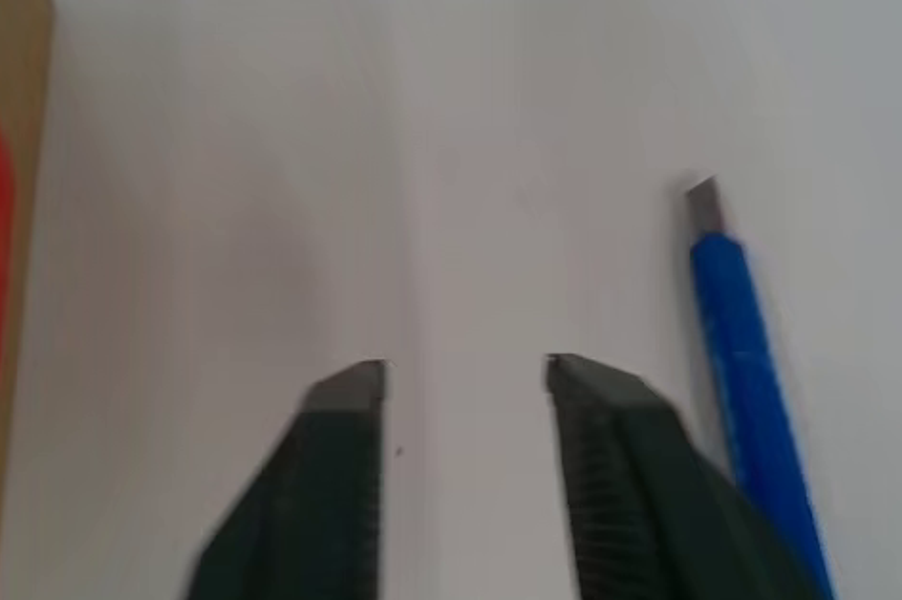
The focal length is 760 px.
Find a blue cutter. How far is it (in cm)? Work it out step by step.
Location: (751, 388)
Edge pixels: (716, 405), (783, 388)
Size in pixels = sqrt((783 - 716)**2 + (405 - 388)**2) = 69 px
True size ~ 1.5 cm
Depth = focal length * true size / size in pixels = 760 * 1.5 / 69 = 16.5 cm
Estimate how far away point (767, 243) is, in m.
0.184
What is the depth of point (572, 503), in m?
0.086
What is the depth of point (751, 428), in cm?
16.2
